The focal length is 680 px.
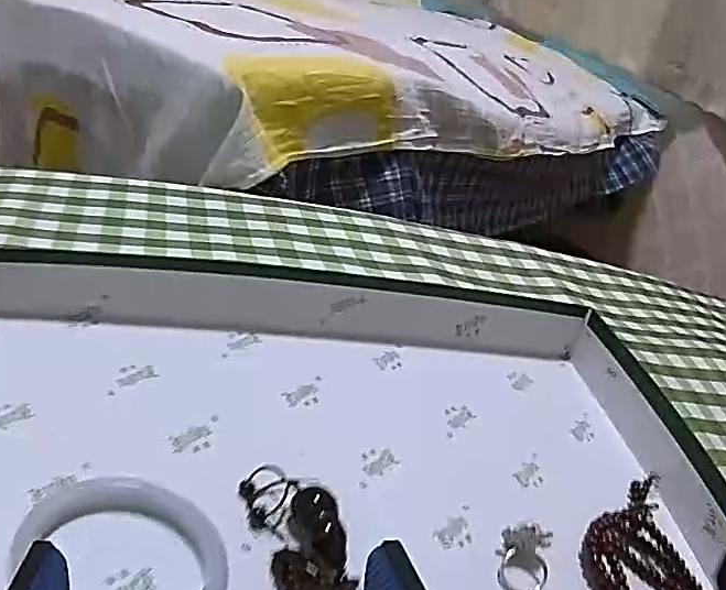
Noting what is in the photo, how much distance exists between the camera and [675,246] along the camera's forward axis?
169.4 cm

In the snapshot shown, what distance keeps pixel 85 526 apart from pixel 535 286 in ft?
1.31

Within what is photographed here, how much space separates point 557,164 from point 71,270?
3.360ft

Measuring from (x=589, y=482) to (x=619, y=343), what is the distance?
0.09m

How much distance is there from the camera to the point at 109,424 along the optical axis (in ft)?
0.81

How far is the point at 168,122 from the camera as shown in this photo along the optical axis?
1.798 feet

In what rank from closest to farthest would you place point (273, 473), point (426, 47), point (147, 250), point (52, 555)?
point (52, 555) → point (273, 473) → point (147, 250) → point (426, 47)

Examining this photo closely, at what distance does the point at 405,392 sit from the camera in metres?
0.32

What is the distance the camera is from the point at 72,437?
23.5 cm

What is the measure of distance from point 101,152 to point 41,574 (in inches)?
22.93

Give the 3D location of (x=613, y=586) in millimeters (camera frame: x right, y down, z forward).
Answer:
(105, 110, 241)

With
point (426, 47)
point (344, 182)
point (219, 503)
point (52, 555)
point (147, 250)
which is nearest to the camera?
point (52, 555)

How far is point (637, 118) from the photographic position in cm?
153.5

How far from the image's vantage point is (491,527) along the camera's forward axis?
26.0 centimetres

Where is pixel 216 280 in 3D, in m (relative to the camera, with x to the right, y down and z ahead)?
(-0.068, -0.007, 0.312)

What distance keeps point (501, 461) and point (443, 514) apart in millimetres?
51

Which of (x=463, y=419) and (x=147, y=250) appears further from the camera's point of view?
(x=147, y=250)

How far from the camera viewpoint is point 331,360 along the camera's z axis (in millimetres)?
326

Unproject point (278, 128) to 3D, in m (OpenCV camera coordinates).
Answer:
(-0.067, -0.141, 0.558)

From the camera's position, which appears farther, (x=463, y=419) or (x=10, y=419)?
(x=463, y=419)

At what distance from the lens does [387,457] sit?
277mm

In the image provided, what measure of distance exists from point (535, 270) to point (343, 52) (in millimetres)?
319

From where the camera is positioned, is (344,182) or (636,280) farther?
(344,182)
